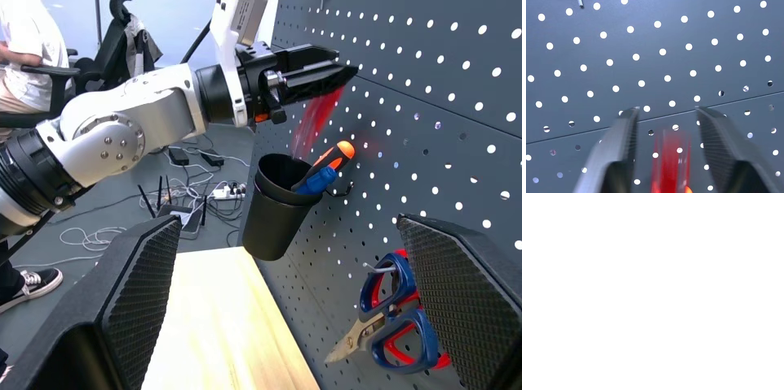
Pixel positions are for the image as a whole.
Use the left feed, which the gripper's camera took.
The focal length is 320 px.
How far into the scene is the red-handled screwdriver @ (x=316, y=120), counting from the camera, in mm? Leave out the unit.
331
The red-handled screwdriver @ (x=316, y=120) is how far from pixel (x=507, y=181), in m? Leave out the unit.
0.176
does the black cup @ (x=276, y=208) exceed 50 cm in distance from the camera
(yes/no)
No.
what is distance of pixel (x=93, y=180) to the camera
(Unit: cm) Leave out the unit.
25.0
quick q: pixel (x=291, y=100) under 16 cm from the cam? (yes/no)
No.
